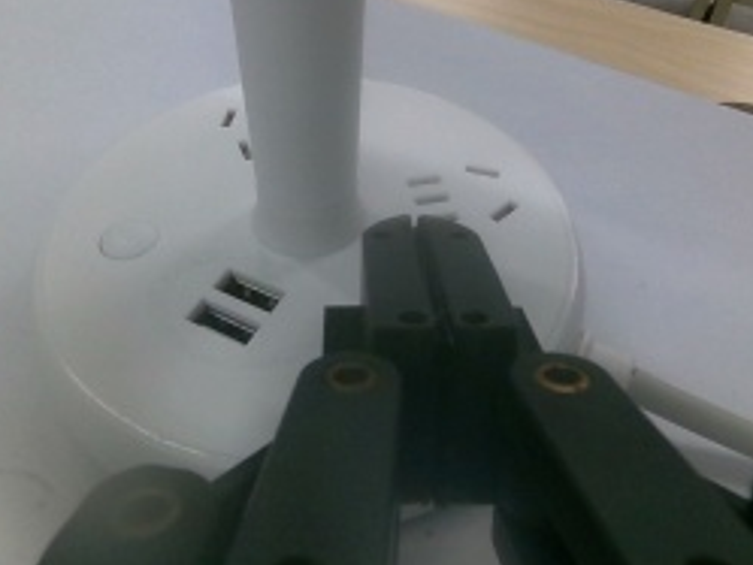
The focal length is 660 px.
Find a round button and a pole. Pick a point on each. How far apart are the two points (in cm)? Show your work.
Round button: pixel (128, 240), depth ≈ 13.6 cm
Pole: pixel (300, 52), depth ≈ 10.3 cm
Difference across the image ≈ 4.8 cm
Depth difference = 13.6 - 10.3 = 3.3 cm
Distance = sqrt(difference across the image^2 + depth difference^2) = sqrt(4.8^2 + 3.3^2) = 5.8 cm
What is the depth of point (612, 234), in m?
0.181
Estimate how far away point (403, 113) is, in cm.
16.7
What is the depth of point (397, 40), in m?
0.253
